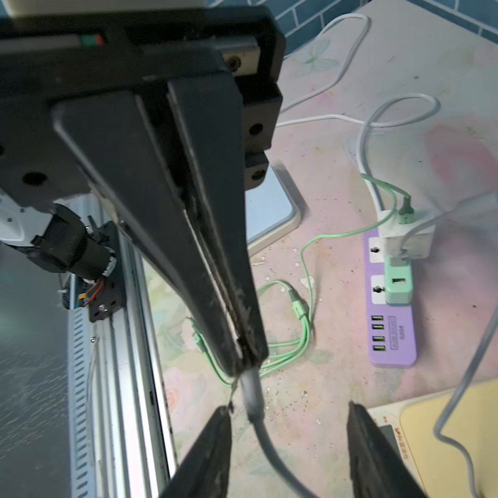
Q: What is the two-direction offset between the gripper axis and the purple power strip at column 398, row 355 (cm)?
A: Go 12.3 centimetres right and 13.2 centimetres down.
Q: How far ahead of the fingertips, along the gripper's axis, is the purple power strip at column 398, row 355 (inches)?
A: Still 6.4 inches.
